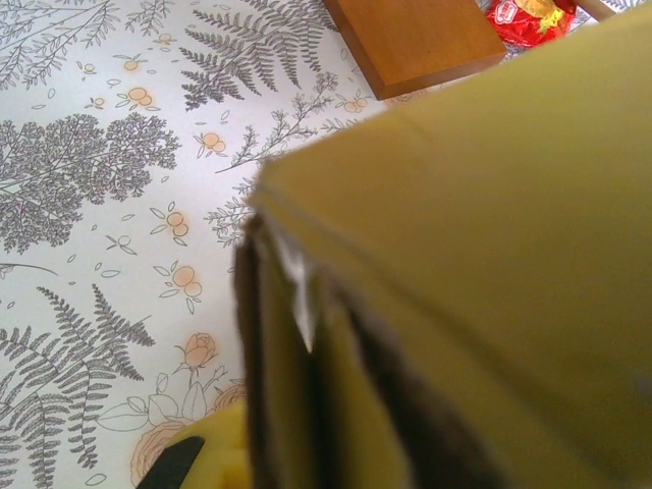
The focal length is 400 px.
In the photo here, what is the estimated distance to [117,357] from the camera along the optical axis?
217 millimetres

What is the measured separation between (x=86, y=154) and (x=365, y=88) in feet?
0.660

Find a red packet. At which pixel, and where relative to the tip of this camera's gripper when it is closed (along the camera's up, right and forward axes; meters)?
(524, 17), offset (0.228, 0.164, 0.241)

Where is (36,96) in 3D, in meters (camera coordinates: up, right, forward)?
(0.097, -0.191, 0.256)

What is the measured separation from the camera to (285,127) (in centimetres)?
28.2

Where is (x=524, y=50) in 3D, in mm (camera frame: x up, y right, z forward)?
(172, 171, 346)

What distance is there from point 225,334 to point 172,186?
3.95 inches

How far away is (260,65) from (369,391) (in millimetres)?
277

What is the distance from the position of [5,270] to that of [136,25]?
19.1 cm

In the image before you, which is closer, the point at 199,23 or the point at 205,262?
the point at 205,262

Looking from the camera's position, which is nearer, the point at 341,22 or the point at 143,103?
the point at 143,103

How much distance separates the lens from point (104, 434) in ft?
0.670

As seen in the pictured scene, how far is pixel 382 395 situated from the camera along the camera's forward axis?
7.7 cm

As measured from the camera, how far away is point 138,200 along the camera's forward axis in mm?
247

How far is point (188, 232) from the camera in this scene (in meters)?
0.246

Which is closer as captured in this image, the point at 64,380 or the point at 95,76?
the point at 64,380

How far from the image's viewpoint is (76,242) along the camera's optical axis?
232mm

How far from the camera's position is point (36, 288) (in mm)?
220
